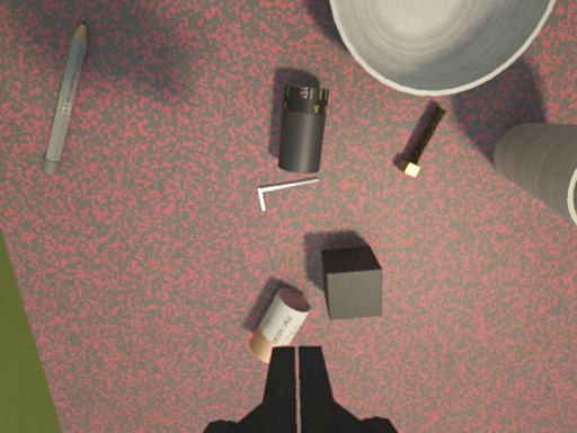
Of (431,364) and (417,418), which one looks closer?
(431,364)

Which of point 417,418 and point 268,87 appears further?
point 417,418

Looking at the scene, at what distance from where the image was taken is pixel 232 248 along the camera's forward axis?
34.1 cm

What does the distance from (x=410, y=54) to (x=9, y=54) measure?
297 mm

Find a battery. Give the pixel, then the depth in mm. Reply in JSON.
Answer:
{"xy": [302, 129], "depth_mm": 274}

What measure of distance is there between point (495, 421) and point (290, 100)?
0.409 meters

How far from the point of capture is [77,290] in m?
0.352

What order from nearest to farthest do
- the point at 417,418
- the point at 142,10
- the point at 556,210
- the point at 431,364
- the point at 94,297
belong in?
the point at 556,210
the point at 142,10
the point at 94,297
the point at 431,364
the point at 417,418

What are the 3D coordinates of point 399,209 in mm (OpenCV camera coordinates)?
(97, -6, 331)

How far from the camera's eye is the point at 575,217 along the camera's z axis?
8.94 inches

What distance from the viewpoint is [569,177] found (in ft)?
0.724

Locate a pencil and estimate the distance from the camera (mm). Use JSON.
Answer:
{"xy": [65, 100], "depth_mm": 285}

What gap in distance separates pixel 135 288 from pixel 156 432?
179mm

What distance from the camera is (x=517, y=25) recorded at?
249 millimetres

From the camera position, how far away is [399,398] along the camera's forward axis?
40.5 centimetres

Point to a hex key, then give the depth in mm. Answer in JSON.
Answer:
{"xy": [282, 186], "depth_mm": 319}

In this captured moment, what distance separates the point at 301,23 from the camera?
0.280m

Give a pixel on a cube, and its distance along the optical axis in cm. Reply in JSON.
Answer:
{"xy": [352, 283], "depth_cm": 30.5}

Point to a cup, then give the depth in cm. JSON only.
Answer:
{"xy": [542, 164], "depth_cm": 24.8}

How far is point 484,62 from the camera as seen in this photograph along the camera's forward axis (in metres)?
0.257

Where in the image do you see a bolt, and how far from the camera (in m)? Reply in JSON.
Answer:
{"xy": [422, 143], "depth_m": 0.301}

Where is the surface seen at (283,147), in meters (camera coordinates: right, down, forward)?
(-0.004, -0.052, 0.285)

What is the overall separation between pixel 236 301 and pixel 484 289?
0.235 metres
